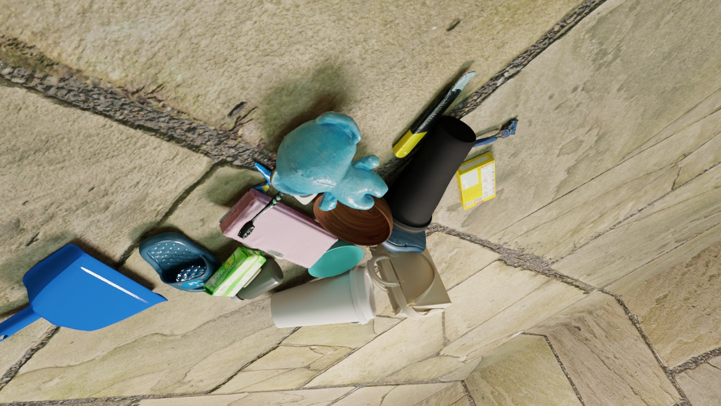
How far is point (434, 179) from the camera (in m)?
0.88
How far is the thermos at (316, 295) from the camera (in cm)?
117.1
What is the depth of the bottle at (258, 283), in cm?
106.2
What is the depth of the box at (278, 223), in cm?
92.7
